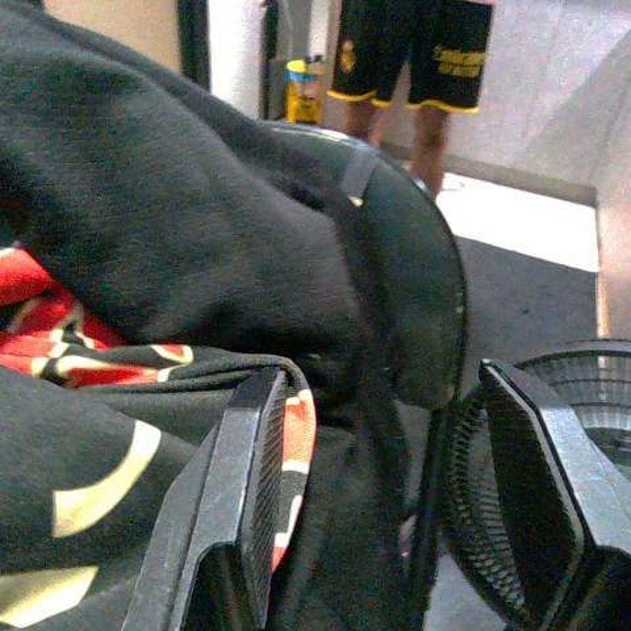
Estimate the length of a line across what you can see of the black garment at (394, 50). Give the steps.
Real size: about 29.4 cm
Opposite edges: (339, 47), (484, 57)
Apparent size = sqrt((484 - 339)^2 + (57 - 47)^2) = 145 px
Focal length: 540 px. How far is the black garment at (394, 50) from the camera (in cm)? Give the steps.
Distance = focal length * real size / apparent size = 540 * 29.4 / 145 = 109.5 cm
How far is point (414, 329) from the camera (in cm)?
40.2
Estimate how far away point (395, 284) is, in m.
0.396
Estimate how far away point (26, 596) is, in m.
0.097
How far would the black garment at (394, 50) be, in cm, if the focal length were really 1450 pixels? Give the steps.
Distance = focal length * real size / apparent size = 1450 * 29.4 / 145 = 294.0 cm
